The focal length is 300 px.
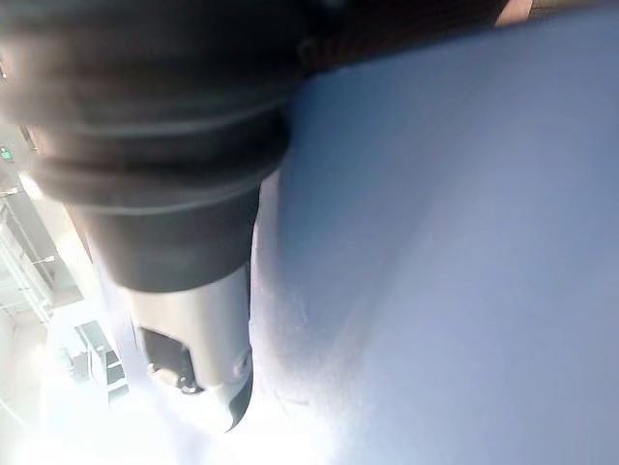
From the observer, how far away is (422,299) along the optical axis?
2.89 inches

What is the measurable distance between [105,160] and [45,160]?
0.01 meters

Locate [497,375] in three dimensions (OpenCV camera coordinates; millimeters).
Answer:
(43, 27, 65)

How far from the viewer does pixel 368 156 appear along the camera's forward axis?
0.236 feet

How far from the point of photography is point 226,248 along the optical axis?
0.08 meters

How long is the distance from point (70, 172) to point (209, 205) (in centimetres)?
2.7

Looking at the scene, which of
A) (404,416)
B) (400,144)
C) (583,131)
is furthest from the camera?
(404,416)

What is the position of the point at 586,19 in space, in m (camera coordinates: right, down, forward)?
(0.040, -0.031, 0.040)

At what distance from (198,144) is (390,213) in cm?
4.5

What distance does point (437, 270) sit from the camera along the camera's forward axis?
0.224 ft

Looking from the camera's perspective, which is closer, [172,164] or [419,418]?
[172,164]

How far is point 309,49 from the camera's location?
0.07 metres

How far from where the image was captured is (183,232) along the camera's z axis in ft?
0.23

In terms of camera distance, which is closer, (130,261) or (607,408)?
(607,408)

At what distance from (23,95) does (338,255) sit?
0.08 m

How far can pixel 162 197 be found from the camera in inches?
2.41

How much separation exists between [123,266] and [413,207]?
70 mm

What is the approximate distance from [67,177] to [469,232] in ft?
0.26

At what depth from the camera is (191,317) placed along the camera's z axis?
8.2 centimetres

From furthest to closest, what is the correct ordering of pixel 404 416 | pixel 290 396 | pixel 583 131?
pixel 290 396
pixel 404 416
pixel 583 131

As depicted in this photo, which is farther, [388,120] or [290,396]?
[290,396]

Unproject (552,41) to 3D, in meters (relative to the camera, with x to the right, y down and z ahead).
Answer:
(0.037, -0.030, 0.044)

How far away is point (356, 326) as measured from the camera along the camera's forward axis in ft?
0.30
